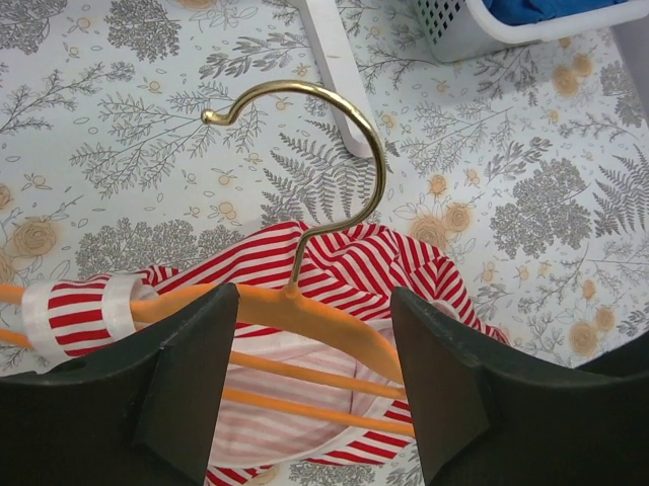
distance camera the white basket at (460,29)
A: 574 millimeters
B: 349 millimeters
B
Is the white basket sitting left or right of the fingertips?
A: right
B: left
A
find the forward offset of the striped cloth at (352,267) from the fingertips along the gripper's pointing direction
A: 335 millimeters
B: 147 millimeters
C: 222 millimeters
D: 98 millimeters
D
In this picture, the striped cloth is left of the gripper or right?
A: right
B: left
A
